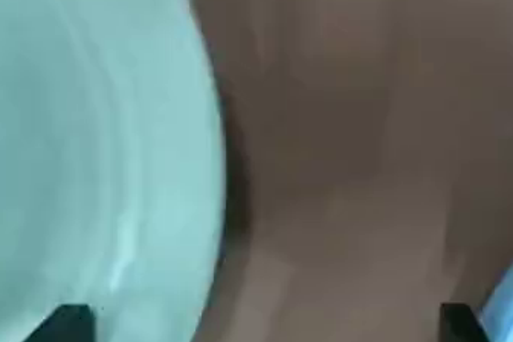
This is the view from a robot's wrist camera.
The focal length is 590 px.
gripper tip distance to the green plate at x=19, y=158: 74 mm.
